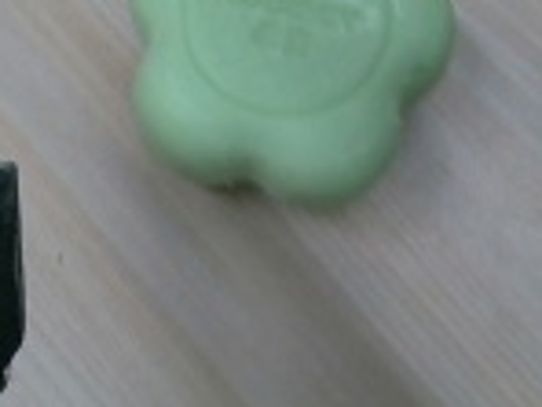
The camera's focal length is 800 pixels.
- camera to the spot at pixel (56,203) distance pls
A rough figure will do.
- approximately 171 mm
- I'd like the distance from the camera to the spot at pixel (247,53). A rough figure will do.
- approximately 143 mm
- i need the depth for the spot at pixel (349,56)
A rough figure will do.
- approximately 144 mm
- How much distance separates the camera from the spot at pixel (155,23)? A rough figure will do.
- approximately 147 mm
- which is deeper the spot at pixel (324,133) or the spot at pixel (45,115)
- the spot at pixel (45,115)
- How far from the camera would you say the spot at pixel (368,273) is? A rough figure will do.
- approximately 171 mm
